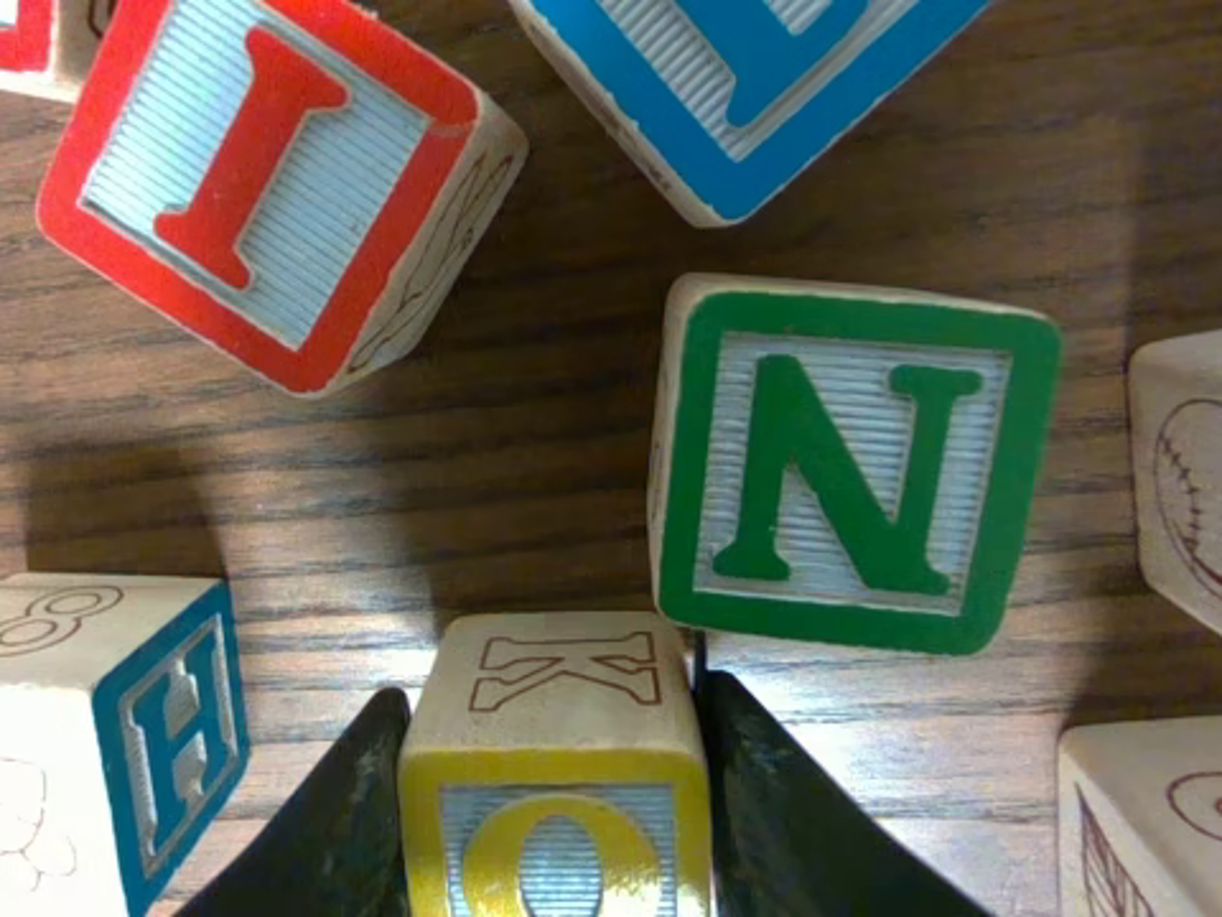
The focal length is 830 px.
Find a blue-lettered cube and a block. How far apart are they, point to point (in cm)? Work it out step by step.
Blue-lettered cube: at (44, 739), depth ≈ 8.4 cm
Block: at (854, 424), depth ≈ 6.7 cm
Difference in the image plane ≈ 8.2 cm
Depth difference = 8.4 − 6.7 = 1.7 cm
Distance = √(difference in the image plane² + depth difference²) = √(8.2² + 1.7²) = 8.4 cm
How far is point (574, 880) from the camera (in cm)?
7.8
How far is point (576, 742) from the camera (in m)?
0.079
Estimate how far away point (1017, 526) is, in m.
0.067
